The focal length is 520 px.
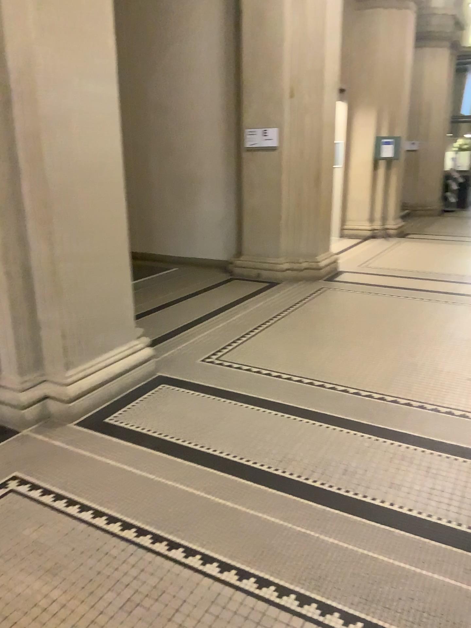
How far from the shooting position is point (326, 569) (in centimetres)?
195

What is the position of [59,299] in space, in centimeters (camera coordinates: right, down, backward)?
(-104, -5, -310)

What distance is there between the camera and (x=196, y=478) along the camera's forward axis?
8.30ft

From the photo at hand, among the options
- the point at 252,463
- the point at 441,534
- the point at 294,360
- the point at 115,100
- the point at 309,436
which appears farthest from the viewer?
the point at 294,360

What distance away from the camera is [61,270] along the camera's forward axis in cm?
305

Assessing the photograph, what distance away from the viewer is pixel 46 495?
240 centimetres

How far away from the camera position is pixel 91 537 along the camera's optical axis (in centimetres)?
213

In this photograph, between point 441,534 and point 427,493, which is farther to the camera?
point 427,493

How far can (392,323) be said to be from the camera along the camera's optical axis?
15.5 feet

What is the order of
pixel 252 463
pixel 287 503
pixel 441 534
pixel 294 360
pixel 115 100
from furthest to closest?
1. pixel 294 360
2. pixel 115 100
3. pixel 252 463
4. pixel 287 503
5. pixel 441 534

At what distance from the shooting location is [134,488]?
8.03ft

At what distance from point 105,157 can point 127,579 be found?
7.48 ft

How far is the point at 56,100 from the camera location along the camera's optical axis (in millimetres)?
2818

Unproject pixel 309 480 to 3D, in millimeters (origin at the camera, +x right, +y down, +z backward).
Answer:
(358, 834, -2504)

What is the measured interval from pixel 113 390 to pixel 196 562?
62.3 inches

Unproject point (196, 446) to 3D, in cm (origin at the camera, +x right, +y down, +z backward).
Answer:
(-21, 75, -282)

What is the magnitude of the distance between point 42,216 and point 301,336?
2.40 metres

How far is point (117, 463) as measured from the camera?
8.68ft

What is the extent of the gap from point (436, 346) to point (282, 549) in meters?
2.65

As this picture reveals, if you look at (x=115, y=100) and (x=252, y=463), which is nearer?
(x=252, y=463)

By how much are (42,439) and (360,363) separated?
2281 mm

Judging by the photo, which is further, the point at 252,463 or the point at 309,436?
the point at 309,436

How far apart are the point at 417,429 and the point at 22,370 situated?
234 cm
